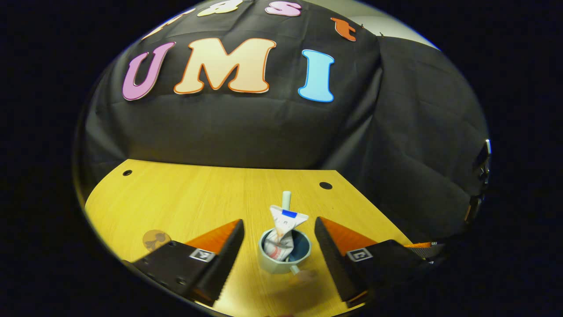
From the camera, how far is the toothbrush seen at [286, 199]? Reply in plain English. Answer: Somewhere near 0.182 m.
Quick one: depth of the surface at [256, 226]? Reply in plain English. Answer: That's 0.285 m.
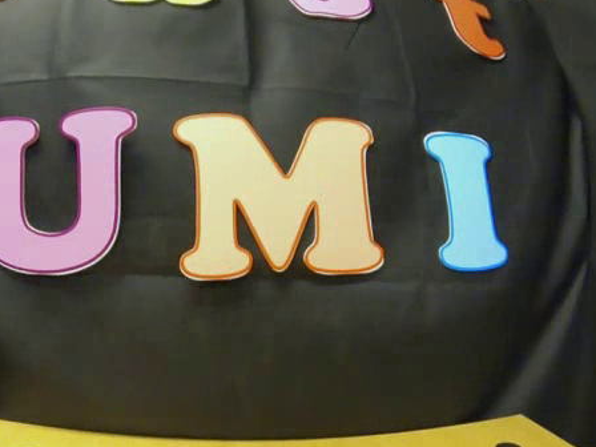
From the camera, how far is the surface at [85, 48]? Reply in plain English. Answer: Somewhere near 0.635 m.
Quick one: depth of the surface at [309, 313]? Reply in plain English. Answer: That's 0.692 m.
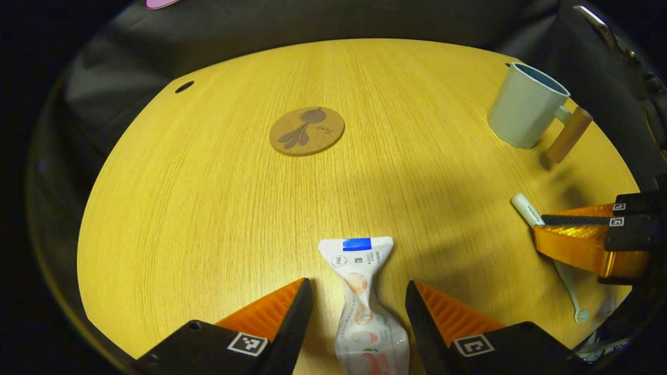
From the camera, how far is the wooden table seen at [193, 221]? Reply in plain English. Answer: Somewhere near 0.190 m.
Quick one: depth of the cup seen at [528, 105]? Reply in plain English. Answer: That's 0.148 m.
